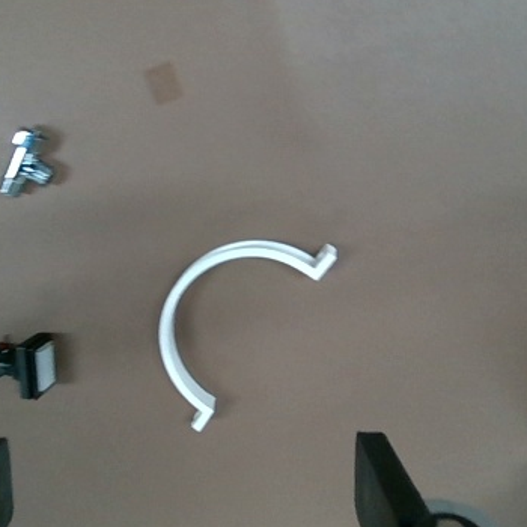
Input: In the photo, does the black clip @ <23, 365> appear to the left of the hand?
Output: yep
Input: What forward advance puts the fingertips level with the black clip @ <23, 365>? No need to be exact. Answer in a sentence.
Output: In the pointing direction, the distance still to close between the jaws and the black clip @ <23, 365> is 33 cm.
